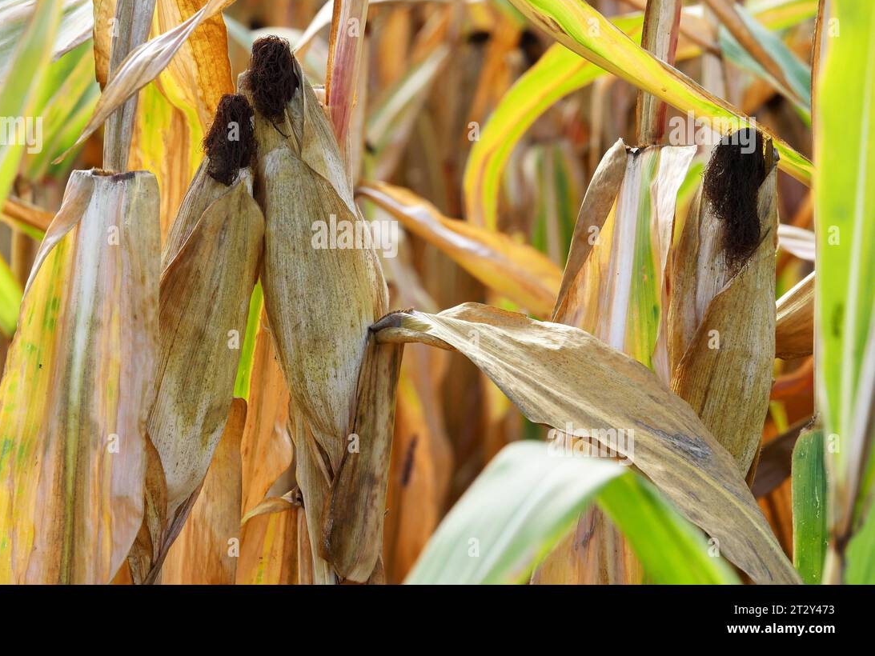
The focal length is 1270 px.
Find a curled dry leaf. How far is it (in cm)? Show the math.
Location: (601, 406)
Endpoints: (395, 313), (798, 578)
Apparent span = sqrt((798 - 395)**2 + (578 - 313)**2) = 482 px
True span ~ 23.6 cm
Depth = focal length * true span / apparent span = 1270 * 23.6 / 482 = 62.2 cm
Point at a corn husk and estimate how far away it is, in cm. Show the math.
Location: (314, 292)
Endpoints: (272, 38), (343, 570)
Apparent span = sqrt((343 - 272)**2 + (570 - 38)**2) = 537 px
True span ~ 27.3 cm
Depth = focal length * true span / apparent span = 1270 * 27.3 / 537 = 64.6 cm
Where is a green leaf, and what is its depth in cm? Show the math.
Location: (549, 510)
Endpoints: (447, 518), (699, 531)
Apparent span = sqrt((699 - 447)**2 + (531 - 518)**2) = 252 px
True span ~ 10.5 cm
Depth = focal length * true span / apparent span = 1270 * 10.5 / 252 = 52.9 cm
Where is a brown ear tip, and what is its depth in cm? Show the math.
Location: (736, 191)
Endpoints: (736, 266), (738, 130)
Apparent span = sqrt((738 - 736)**2 + (266 - 130)**2) = 136 px
True span ~ 7.1 cm
Depth = focal length * true span / apparent span = 1270 * 7.1 / 136 = 66.3 cm
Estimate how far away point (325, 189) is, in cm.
64.2
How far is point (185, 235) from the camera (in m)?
0.66
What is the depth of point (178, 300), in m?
0.65
